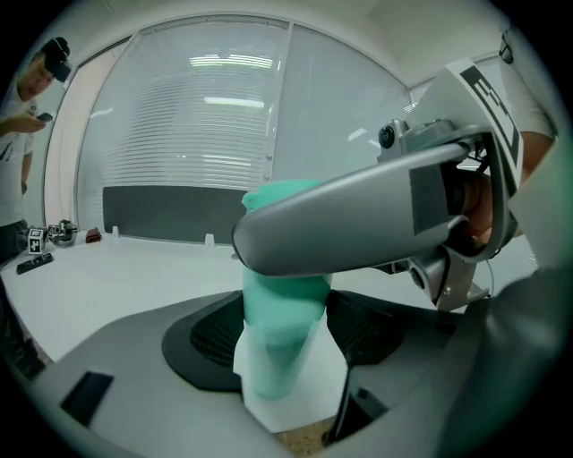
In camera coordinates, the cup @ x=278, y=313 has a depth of 7 cm.
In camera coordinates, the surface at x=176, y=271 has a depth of 33 cm.
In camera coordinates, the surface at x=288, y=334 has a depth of 7 cm.
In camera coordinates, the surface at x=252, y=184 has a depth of 59 cm.
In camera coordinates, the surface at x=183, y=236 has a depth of 53 cm.
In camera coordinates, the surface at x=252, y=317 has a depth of 8 cm.
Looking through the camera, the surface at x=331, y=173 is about 68 cm away.
